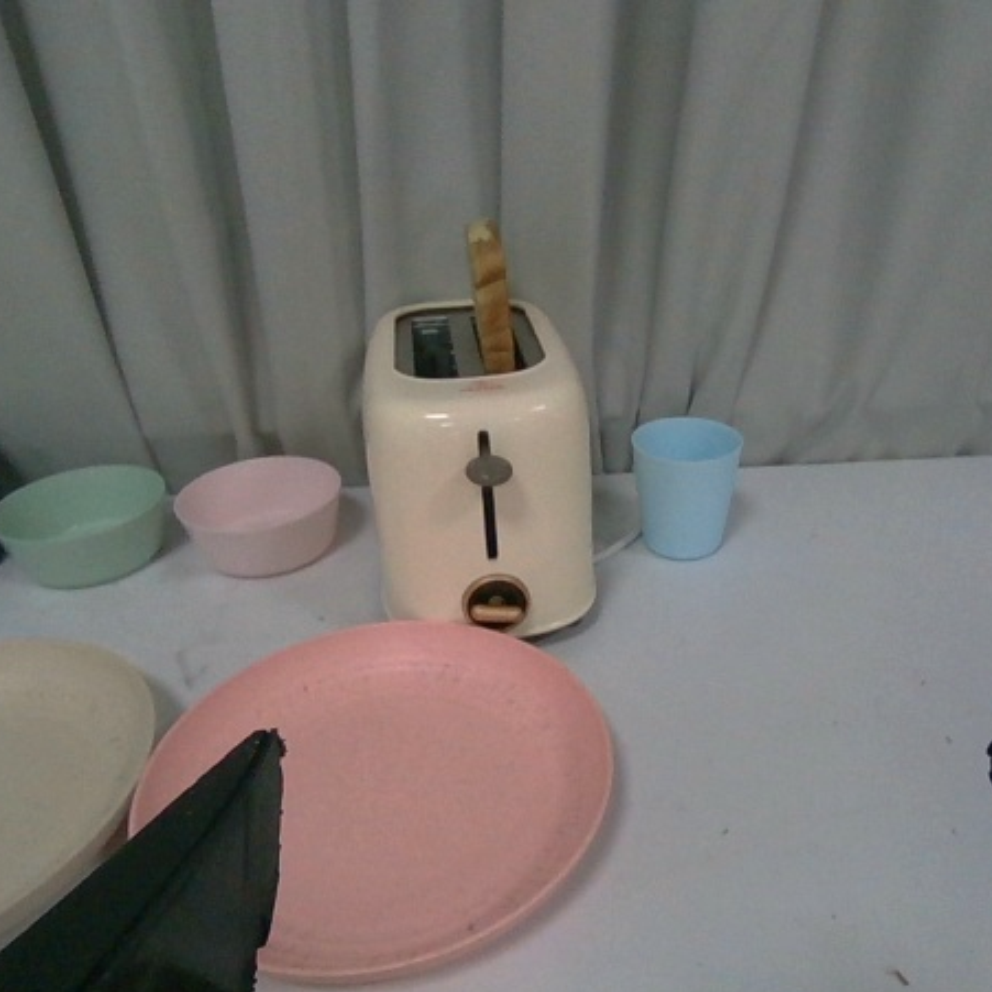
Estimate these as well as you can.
Input: Sideways distance, fingertips to the pink plate at pixel x=388, y=784? (Unit: m) Use signs: + is right.
Output: -0.084
Input: Depth to the pink plate at pixel x=388, y=784, please. (Unit: m)
Output: 0.451
Input: Robot, how far up or down in your own frame do you need to shift to line up with the pink plate at pixel x=388, y=784? (Unit: m) Use signs: + is down.
Output: 0.266
